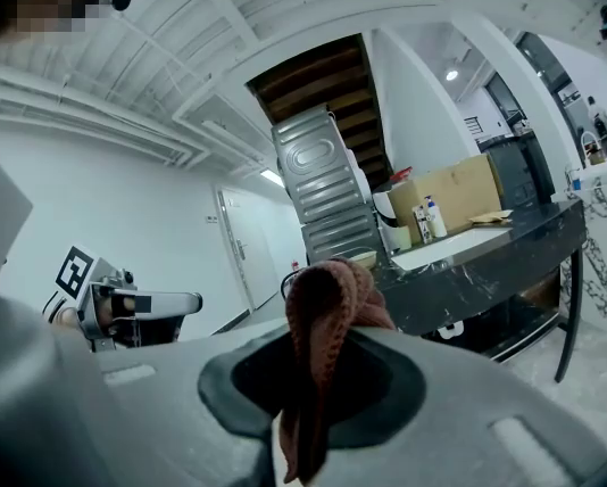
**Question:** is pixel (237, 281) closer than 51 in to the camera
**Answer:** nope

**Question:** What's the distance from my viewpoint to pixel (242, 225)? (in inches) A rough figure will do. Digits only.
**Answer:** 117

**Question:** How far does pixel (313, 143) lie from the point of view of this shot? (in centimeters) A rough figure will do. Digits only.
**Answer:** 114

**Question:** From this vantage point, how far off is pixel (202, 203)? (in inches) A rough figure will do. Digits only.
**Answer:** 89

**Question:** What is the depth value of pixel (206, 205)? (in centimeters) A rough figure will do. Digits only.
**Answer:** 232

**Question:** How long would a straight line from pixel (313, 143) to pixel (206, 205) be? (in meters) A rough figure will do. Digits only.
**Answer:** 1.92

